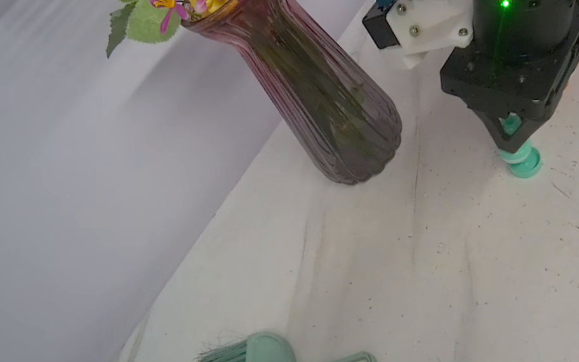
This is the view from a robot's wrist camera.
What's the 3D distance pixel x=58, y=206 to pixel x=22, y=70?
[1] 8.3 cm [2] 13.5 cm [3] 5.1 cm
2
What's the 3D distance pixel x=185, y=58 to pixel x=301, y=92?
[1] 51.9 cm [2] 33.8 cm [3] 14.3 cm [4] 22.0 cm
4
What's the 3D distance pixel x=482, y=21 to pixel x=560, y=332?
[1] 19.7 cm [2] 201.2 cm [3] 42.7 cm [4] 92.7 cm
1
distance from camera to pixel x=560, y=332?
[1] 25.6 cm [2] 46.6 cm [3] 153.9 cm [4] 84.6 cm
1
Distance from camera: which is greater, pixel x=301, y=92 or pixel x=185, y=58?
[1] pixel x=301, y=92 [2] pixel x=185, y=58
2
